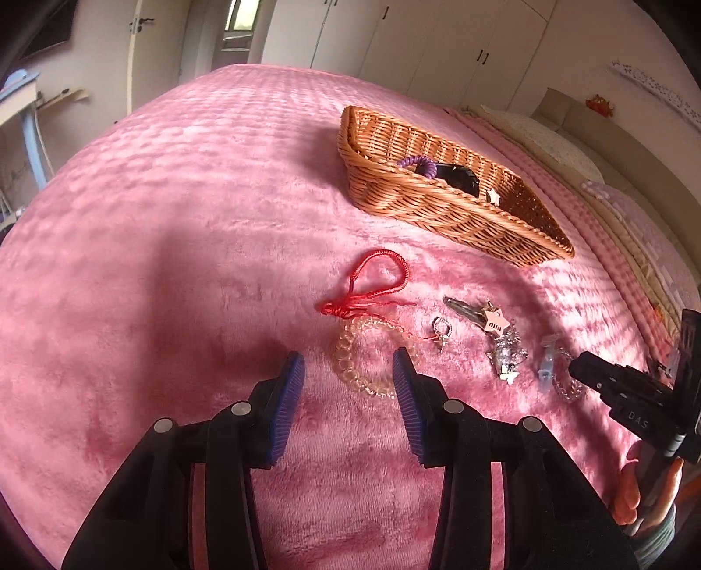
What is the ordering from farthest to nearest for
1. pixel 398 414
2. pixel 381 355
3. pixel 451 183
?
pixel 451 183 > pixel 381 355 > pixel 398 414

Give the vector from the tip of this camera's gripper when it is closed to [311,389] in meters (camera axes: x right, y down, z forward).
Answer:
(-0.019, 0.013, -0.006)

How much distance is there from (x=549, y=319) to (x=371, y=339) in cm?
21.2

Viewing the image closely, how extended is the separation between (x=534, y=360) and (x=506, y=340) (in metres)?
0.04

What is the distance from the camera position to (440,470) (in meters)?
0.11

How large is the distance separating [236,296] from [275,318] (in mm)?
27

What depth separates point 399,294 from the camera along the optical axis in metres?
0.18

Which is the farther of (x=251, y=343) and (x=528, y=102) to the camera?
(x=528, y=102)

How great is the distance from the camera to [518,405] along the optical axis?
0.497 feet

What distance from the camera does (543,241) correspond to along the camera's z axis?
211mm

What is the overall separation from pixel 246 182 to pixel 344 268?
124 mm

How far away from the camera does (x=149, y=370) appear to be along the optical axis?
3.97 inches

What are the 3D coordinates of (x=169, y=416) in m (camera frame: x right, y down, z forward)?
(-0.082, 0.057, 0.092)

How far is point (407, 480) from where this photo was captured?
0.11m

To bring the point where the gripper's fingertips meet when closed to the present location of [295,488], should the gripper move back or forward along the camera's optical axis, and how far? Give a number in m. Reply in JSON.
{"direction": "back", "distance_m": 0.039}

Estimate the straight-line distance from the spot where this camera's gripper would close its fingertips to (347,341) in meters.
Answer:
0.02

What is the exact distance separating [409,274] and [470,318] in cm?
5.9

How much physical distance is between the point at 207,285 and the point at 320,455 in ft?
0.36

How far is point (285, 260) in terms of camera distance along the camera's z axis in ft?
0.56

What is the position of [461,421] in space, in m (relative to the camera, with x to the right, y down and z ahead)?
(0.032, 0.038, 0.066)

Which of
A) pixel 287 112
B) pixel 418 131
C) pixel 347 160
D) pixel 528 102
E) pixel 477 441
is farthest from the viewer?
pixel 528 102

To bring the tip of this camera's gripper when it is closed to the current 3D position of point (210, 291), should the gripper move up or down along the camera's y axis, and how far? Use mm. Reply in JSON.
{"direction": "up", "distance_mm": 34}

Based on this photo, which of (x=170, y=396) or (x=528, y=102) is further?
(x=528, y=102)

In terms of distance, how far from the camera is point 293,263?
0.17 m

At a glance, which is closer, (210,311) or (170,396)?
(170,396)

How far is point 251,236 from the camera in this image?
17.6cm

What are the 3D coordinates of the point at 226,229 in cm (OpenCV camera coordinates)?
(-8.7, -4.3, 17.3)
